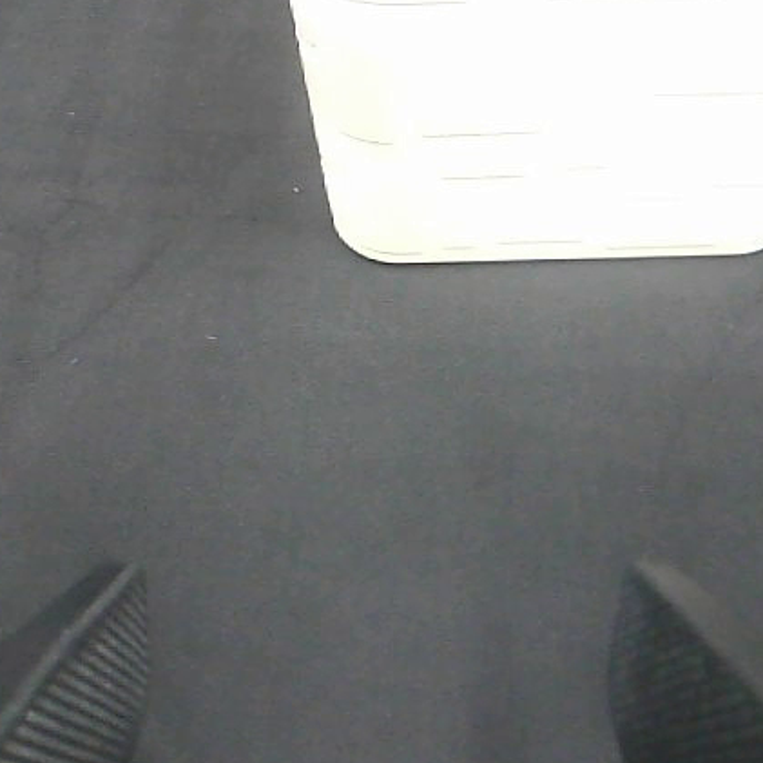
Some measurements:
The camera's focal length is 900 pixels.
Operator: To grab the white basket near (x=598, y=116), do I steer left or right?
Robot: right
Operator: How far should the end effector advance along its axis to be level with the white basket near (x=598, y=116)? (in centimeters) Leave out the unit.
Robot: 26
